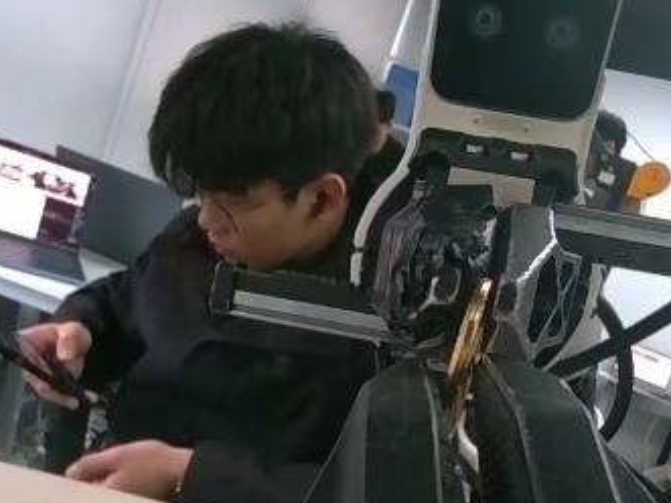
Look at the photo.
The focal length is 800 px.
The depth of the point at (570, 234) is 171 mm.
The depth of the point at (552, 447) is 70 mm.
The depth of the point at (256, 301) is 207 mm.
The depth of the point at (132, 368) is 983 mm.
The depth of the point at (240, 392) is 889 mm.
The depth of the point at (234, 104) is 859 mm.
